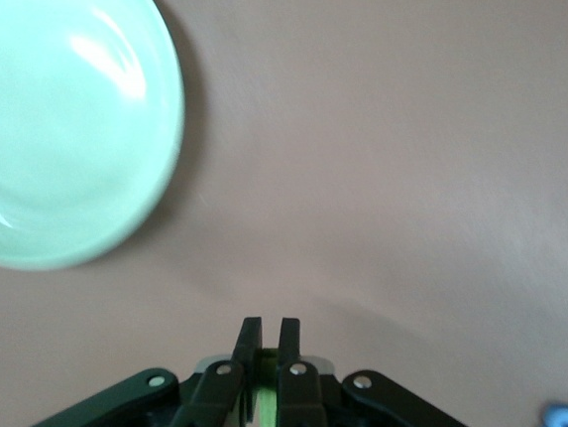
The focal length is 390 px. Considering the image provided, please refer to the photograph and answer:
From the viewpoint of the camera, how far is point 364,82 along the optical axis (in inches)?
9.14

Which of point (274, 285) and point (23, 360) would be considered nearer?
point (274, 285)

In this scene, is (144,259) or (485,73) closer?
(485,73)

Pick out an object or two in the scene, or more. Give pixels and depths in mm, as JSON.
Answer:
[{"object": "small green letter", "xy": [267, 357], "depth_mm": 147}]

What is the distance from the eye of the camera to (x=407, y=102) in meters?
0.231

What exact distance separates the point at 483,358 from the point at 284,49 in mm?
236

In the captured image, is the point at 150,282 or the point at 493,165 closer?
the point at 493,165

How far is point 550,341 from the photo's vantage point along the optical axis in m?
0.242

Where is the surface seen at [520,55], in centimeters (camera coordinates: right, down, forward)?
(14.1, -9.4, 22.2)

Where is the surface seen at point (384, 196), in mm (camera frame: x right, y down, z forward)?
(63, -11, 240)

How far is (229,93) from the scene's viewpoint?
0.239 metres

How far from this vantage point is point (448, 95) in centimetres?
22.9

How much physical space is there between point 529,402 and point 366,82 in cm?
23.4

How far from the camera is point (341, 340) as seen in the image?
0.254 meters

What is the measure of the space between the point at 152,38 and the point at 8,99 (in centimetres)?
10.6

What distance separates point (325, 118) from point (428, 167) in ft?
0.232

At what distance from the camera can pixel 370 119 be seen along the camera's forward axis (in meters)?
0.235

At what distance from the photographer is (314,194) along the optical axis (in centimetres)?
24.3
